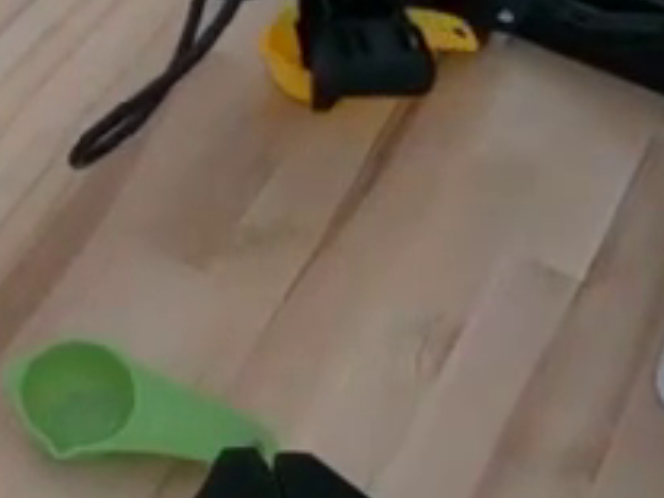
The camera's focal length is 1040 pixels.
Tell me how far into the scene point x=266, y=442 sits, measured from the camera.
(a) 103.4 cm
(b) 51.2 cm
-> (b)
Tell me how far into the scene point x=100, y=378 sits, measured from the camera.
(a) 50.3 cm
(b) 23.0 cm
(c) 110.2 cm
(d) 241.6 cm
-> (a)
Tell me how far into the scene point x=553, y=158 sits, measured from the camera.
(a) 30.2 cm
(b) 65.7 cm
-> (b)
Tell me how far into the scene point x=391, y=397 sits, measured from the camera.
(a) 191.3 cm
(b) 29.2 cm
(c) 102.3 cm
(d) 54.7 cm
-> (d)
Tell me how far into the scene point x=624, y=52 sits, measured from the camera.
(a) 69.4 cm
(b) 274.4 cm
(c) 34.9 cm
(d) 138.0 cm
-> (a)
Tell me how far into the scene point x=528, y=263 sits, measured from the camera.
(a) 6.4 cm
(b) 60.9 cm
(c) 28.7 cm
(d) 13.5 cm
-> (b)
